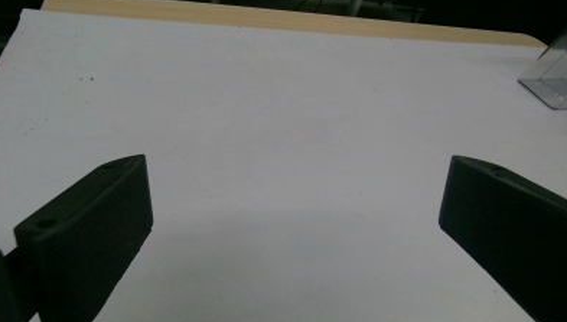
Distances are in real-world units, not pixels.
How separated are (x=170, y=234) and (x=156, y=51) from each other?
18.9 cm

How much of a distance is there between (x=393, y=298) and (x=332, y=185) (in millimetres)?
82

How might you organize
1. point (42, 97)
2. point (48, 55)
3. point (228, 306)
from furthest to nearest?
point (48, 55) → point (42, 97) → point (228, 306)

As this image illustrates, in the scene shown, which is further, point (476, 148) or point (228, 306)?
point (476, 148)

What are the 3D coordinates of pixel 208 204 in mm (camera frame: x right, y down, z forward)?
(-47, 27, 193)

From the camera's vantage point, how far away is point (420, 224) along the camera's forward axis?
0.724 feet

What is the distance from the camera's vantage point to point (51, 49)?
25.5 cm

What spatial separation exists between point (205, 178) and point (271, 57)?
171mm

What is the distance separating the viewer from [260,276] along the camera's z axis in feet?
0.56

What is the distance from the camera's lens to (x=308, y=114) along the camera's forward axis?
273 mm

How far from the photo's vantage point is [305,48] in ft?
1.15

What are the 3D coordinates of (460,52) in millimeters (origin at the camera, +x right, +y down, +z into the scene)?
(243, -149, 435)

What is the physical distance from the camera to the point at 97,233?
0.07 m

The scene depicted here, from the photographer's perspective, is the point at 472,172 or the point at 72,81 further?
the point at 72,81

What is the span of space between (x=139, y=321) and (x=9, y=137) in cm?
14.6

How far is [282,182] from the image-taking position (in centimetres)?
21.8

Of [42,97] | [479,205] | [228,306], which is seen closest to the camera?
[479,205]

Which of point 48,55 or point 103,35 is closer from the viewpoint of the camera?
point 48,55

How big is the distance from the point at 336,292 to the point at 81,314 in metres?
0.14

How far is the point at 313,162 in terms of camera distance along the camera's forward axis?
23.8 centimetres

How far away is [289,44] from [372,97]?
11.2 centimetres

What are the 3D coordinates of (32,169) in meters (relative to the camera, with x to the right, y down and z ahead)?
(-0.149, 0.005, 0.181)

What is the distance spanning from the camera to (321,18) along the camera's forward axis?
46.0 centimetres
